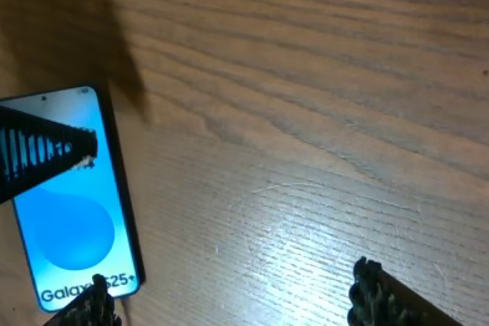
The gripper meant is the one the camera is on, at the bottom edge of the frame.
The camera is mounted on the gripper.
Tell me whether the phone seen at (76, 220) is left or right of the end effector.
left
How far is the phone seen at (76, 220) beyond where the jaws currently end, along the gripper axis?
17.3 cm
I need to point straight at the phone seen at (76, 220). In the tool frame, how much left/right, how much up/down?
10.4 cm to the left, 8.7 cm down
